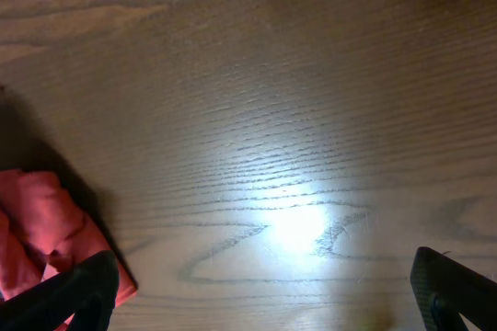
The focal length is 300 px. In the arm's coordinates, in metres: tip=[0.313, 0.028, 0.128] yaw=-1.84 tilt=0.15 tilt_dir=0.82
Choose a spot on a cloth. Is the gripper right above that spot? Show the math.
Cloth: at (35, 233)
Going straight down, the gripper lands at: (288, 145)
Offset right in the picture: about -0.207 m
Offset up in the picture: about -0.077 m
Picture right, in the arm's axes = (cos(yaw), sin(yaw)) = (cos(-1.84), sin(-1.84)) = (-0.266, -0.964)
Picture up, in the arm's axes = (-sin(yaw), cos(yaw)) = (0.964, -0.266)
Move = offset right * picture right + offset up * picture up = -0.207 * (-0.266, -0.964) + (-0.077) * (0.964, -0.266) = (-0.019, 0.220) m
New position = tip + move = (0.313, 0.028) + (-0.019, 0.220) = (0.294, 0.248) m
Distance to move = sqrt((-0.019)^2 + 0.220^2) = 0.221 m
Lined up (within 0.02 m)? 0.221 >= 0.02, so no
